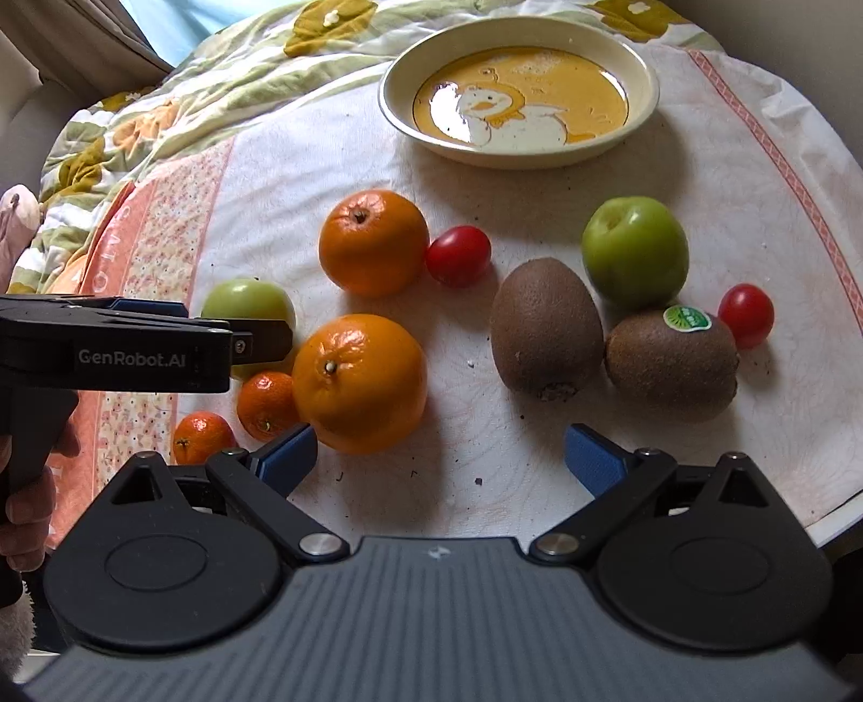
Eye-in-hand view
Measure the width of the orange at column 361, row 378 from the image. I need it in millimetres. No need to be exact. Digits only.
57

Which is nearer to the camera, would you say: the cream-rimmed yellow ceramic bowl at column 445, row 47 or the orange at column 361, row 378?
orange

